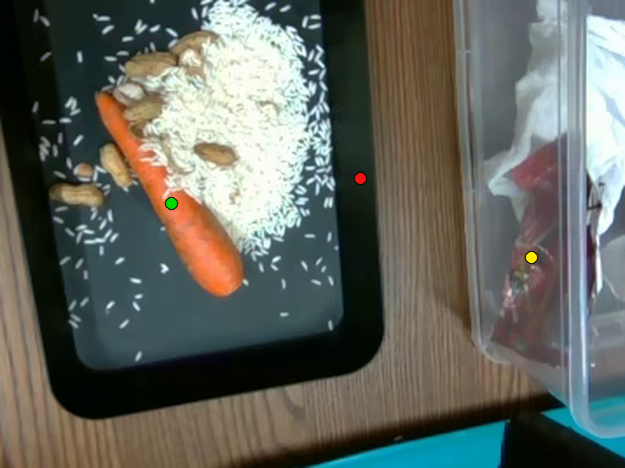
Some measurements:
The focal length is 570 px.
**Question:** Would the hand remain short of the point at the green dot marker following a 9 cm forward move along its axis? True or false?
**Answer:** True.

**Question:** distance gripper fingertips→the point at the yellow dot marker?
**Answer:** Around 28.3 cm.

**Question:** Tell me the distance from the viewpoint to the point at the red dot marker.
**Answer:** Around 34.2 cm.

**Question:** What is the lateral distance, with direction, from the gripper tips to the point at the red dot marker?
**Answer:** Right: 7.6 cm.

